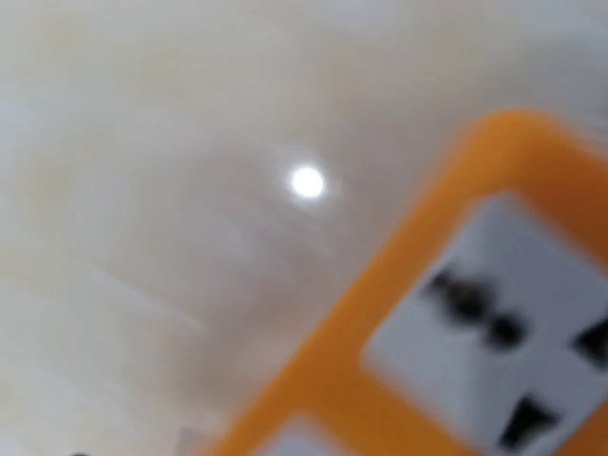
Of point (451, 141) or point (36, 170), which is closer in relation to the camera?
point (451, 141)

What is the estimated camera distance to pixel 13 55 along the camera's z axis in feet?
0.44

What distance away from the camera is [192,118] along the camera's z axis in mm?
115

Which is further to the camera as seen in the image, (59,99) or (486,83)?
(59,99)

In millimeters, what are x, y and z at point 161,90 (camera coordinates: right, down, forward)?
(-35, -35, 117)

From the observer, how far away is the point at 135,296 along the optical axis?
12.0 centimetres

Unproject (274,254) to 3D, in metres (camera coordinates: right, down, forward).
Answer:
(-0.006, 0.006, 0.109)

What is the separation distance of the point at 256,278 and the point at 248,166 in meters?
0.03

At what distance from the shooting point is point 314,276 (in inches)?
4.19

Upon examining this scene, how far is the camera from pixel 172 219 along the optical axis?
116mm

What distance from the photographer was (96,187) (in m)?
0.12

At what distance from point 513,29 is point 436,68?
0.02 meters

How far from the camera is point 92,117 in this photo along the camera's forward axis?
0.406ft

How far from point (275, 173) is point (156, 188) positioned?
0.103 ft

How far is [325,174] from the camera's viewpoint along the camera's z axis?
0.11 metres

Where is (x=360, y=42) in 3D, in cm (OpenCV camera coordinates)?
(1.4, -4.1, 10.3)

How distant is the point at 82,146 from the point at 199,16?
0.05 m

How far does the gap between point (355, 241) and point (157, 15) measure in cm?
7.8

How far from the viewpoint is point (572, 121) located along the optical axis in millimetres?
91

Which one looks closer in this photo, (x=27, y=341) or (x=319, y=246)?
(x=319, y=246)

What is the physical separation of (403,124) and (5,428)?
0.491 feet
